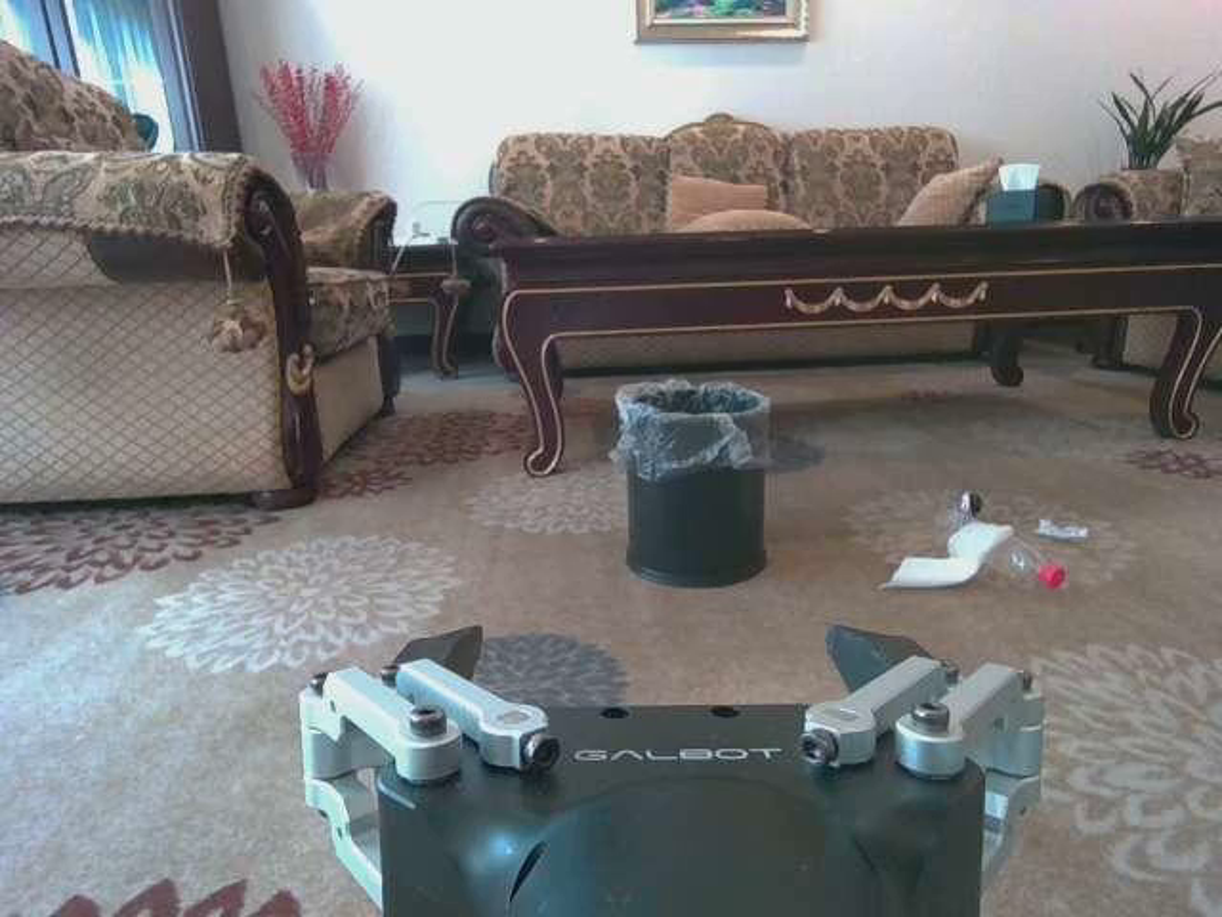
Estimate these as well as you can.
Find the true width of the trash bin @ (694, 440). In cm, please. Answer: 19.9 cm.
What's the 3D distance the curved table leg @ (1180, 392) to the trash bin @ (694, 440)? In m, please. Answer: 1.418 m.
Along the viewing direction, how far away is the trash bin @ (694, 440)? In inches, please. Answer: 42.2 in.
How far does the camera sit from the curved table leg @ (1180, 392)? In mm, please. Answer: 1766 mm.
